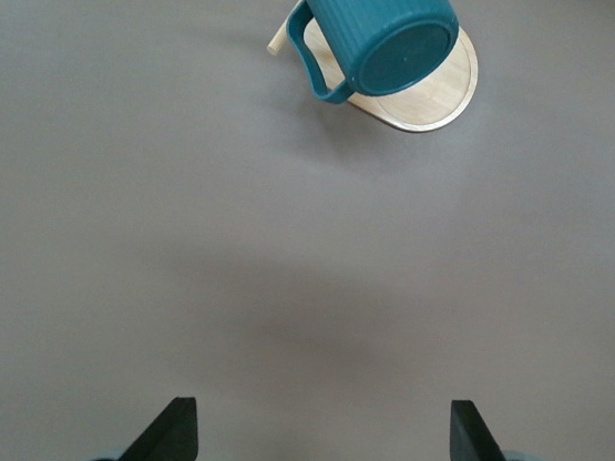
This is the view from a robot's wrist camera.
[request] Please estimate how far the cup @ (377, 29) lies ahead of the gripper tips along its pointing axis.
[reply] 8.4 cm
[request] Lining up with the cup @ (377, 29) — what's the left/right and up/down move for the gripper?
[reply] right by 2.4 cm, up by 17.3 cm
